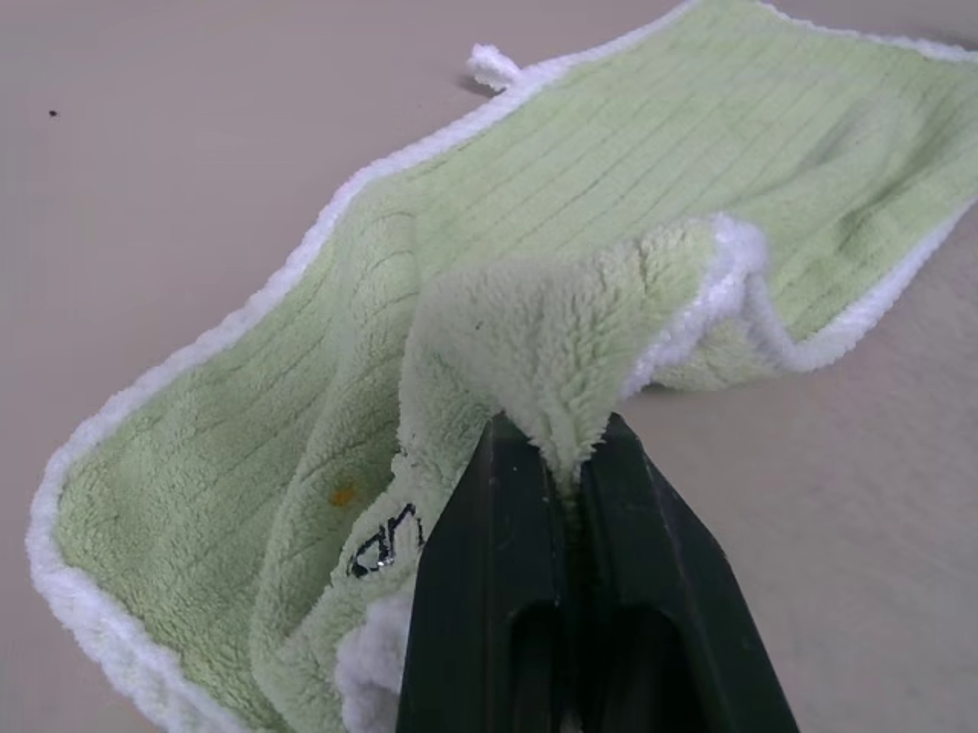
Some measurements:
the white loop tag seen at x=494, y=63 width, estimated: 12 mm
